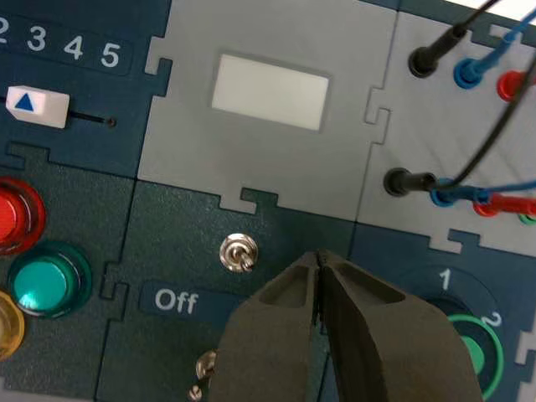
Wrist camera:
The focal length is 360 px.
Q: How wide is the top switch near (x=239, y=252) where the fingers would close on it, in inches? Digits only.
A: 0.7
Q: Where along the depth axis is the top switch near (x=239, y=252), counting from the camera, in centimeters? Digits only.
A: 16.0
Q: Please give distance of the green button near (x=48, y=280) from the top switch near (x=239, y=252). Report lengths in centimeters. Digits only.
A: 7.9
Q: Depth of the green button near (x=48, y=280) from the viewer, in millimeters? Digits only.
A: 145
